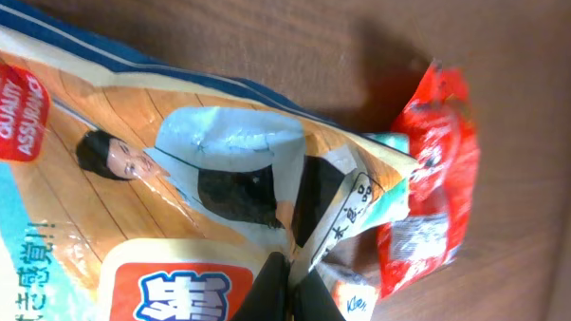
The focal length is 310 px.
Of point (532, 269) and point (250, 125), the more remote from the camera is point (532, 269).
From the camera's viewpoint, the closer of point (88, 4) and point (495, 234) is point (88, 4).
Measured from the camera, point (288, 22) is 15 cm away.
